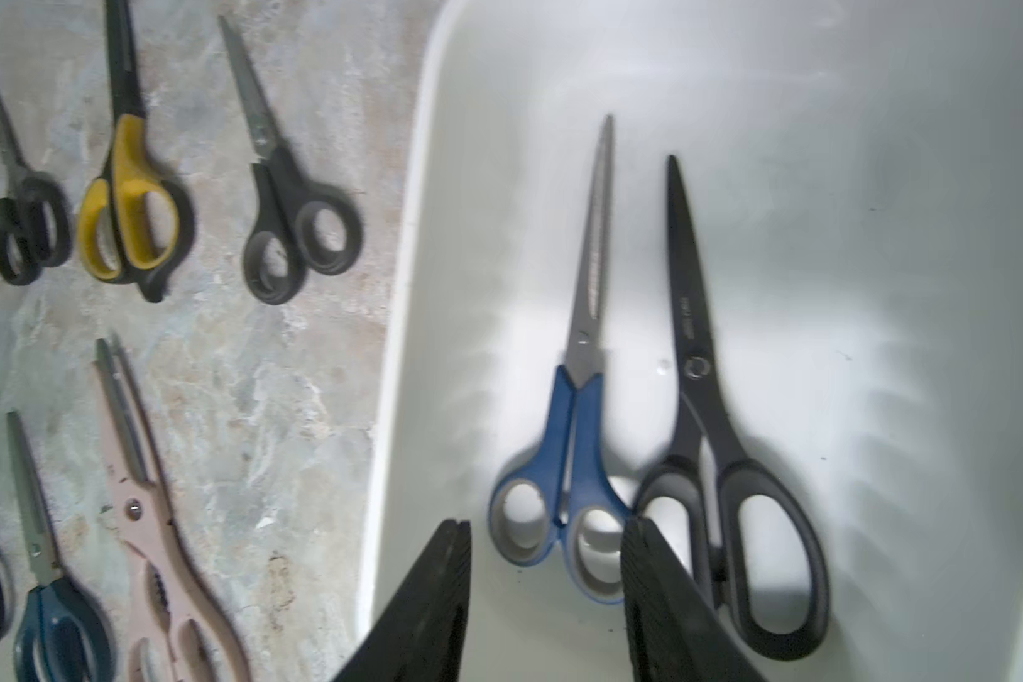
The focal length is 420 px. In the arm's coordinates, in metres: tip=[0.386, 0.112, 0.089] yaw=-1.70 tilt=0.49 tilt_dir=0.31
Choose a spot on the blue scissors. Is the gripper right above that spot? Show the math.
Blue scissors: at (575, 408)
Spot straight below the gripper: (579, 433)
Offset right in the image ≈ -0.002 m
Offset up in the image ≈ 0.009 m
Image right, in the arm's axes = (cos(yaw), sin(yaw)) = (cos(-1.70), sin(-1.70)) = (-0.129, -0.992)
Image up, in the arm's axes = (-sin(yaw), cos(yaw)) = (0.992, -0.129)
Move = offset right × image right + offset up × image up = -0.002 × (-0.129, -0.992) + 0.009 × (0.992, -0.129) = (0.009, 0.001) m
Goal = tip + move = (0.386, 0.112) + (0.009, 0.001) = (0.395, 0.113) m
Distance to move = √(0.009² + 0.001²) = 0.009 m
Lined up (within 0.02 m)? 0.009 < 0.02, so yes
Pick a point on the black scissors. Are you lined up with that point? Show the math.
Black scissors: at (295, 201)
Spot straight below the gripper: (579, 433)
Offset right in the image ≈ -0.140 m
Offset up in the image ≈ 0.092 m
Image right, in the arm's axes = (cos(yaw), sin(yaw)) = (cos(-1.70), sin(-1.70)) = (-0.129, -0.992)
Image up, in the arm's axes = (-sin(yaw), cos(yaw)) = (0.992, -0.129)
Move = offset right × image right + offset up × image up = -0.140 × (-0.129, -0.992) + 0.092 × (0.992, -0.129) = (0.109, 0.127) m
Goal = tip + move = (0.386, 0.112) + (0.109, 0.127) = (0.495, 0.239) m
Distance to move = √(0.109² + 0.127²) = 0.167 m
Lined up (within 0.02 m)? 0.167 ≥ 0.02, so no
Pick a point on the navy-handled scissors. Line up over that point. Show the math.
Navy-handled scissors: at (60, 633)
Spot straight below the gripper: (579, 433)
Offset right in the image ≈ -0.307 m
Offset up in the image ≈ -0.137 m
Image right, in the arm's axes = (cos(yaw), sin(yaw)) = (cos(-1.70), sin(-1.70)) = (-0.129, -0.992)
Image up, in the arm's axes = (-sin(yaw), cos(yaw)) = (0.992, -0.129)
Move = offset right × image right + offset up × image up = -0.307 × (-0.129, -0.992) + (-0.137) × (0.992, -0.129) = (-0.096, 0.322) m
Goal = tip + move = (0.386, 0.112) + (-0.096, 0.322) = (0.290, 0.434) m
Distance to move = √((-0.096)² + 0.322²) = 0.336 m
Already lined up (within 0.02 m)? 0.336 ≥ 0.02, so no
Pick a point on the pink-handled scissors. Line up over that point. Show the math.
Pink-handled scissors: at (177, 617)
Spot straight below the gripper: (579, 433)
Offset right in the image ≈ -0.218 m
Offset up in the image ≈ -0.113 m
Image right, in the arm's axes = (cos(yaw), sin(yaw)) = (cos(-1.70), sin(-1.70)) = (-0.129, -0.992)
Image up, in the arm's axes = (-sin(yaw), cos(yaw)) = (0.992, -0.129)
Move = offset right × image right + offset up × image up = -0.218 × (-0.129, -0.992) + (-0.113) × (0.992, -0.129) = (-0.084, 0.231) m
Goal = tip + move = (0.386, 0.112) + (-0.084, 0.231) = (0.302, 0.343) m
Distance to move = √((-0.084)² + 0.231²) = 0.246 m
Already lined up (within 0.02 m)? 0.246 ≥ 0.02, so no
